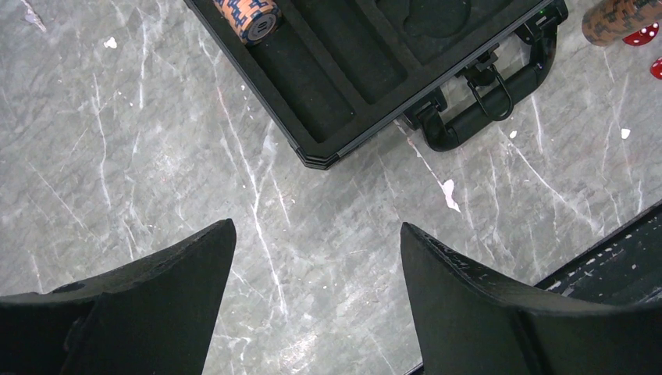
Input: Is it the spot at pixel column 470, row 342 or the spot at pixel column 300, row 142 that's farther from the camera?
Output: the spot at pixel column 300, row 142
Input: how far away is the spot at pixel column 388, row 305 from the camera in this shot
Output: about 331 mm
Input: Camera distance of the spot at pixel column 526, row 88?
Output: about 302 mm
